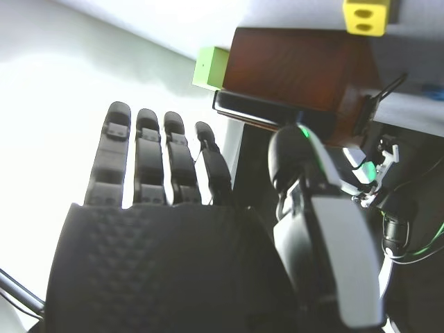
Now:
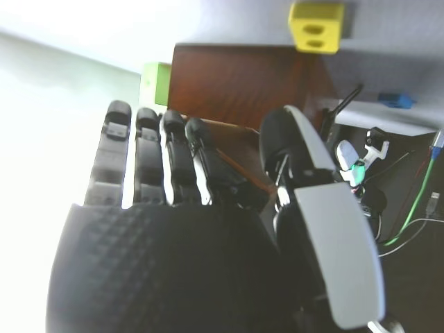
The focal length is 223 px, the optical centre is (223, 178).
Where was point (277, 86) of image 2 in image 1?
[326, 65]
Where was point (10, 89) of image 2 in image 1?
[84, 64]
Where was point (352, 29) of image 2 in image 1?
[398, 14]
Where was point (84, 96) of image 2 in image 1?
[143, 75]
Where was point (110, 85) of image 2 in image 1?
[166, 68]
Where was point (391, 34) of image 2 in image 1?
[434, 19]
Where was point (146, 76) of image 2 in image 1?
[201, 59]
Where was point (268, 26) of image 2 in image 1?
[324, 11]
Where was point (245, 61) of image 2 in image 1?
[298, 43]
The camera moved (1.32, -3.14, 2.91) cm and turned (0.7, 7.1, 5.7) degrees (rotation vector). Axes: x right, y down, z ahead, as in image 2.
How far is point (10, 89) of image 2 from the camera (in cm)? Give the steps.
Same point in image 1: (84, 64)
Lens distortion: too large to triangulate
Estimated depth ~ 28.2 cm
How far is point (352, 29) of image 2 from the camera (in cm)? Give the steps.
Same point in image 1: (398, 14)
Lens distortion: too large to triangulate
Estimated depth ~ 12.1 cm
